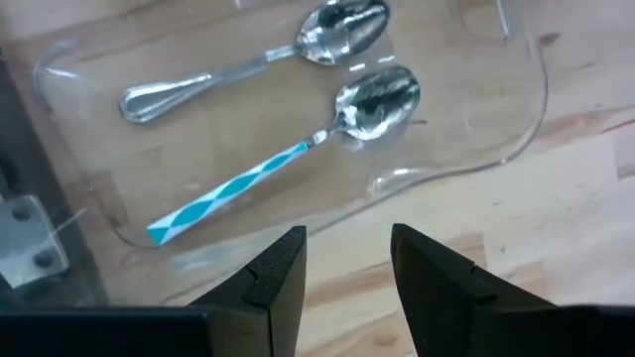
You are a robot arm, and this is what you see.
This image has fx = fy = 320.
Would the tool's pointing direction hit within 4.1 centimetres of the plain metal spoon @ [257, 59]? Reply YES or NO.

NO

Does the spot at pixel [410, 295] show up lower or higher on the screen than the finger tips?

The spot at pixel [410, 295] is lower in the image.

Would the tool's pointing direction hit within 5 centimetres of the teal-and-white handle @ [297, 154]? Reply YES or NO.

YES

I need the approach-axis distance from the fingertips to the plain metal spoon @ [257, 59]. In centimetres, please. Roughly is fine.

13 centimetres from the fingertips.

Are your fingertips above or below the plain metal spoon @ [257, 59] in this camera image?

In the camera image, the fingertips are below the plain metal spoon @ [257, 59].

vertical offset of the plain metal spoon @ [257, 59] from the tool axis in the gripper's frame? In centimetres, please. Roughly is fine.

Go 6 centimetres up.

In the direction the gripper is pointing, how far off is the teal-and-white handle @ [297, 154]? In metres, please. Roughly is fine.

Approx. 0.11 metres.

